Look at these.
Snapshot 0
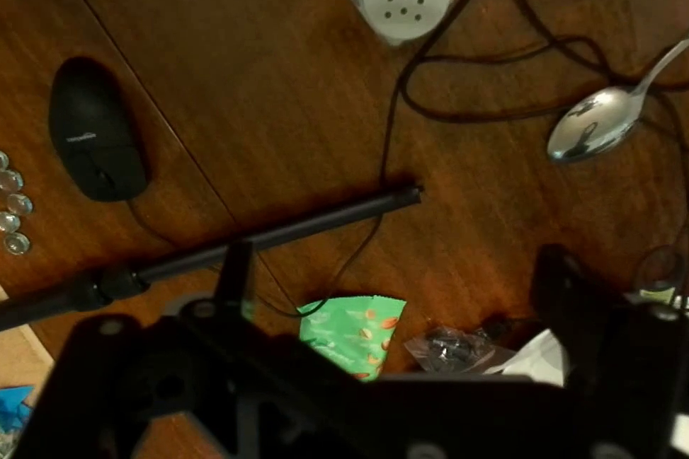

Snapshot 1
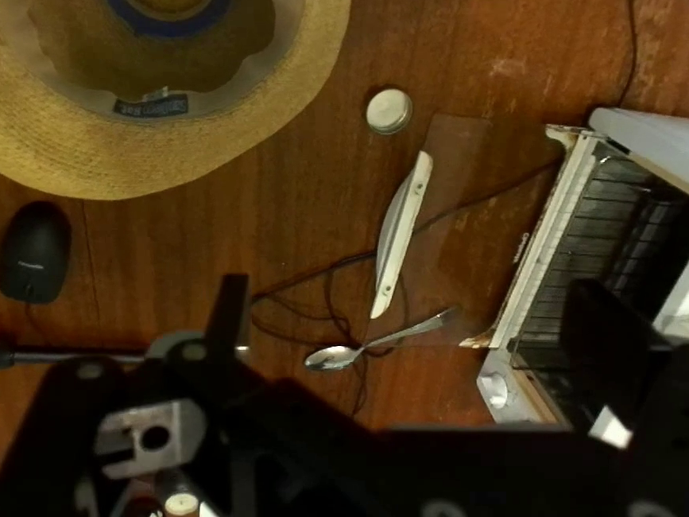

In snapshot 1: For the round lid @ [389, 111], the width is 4.6 centimeters.
